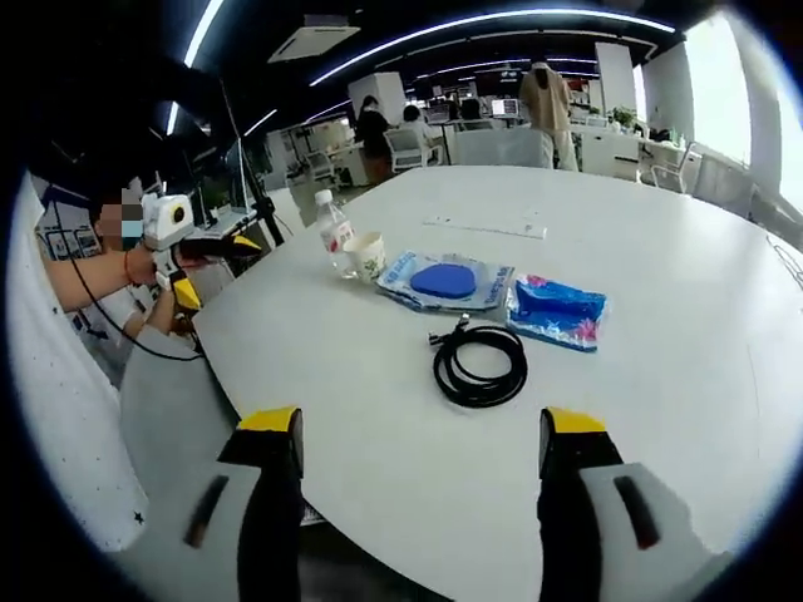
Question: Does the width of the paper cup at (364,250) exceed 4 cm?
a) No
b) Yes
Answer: b

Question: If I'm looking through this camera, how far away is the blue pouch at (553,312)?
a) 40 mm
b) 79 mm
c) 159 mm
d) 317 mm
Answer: d

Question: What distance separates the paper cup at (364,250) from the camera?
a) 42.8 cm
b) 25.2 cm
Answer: a

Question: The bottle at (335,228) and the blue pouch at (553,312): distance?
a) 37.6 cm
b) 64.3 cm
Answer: a

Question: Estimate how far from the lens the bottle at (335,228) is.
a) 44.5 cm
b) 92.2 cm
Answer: a

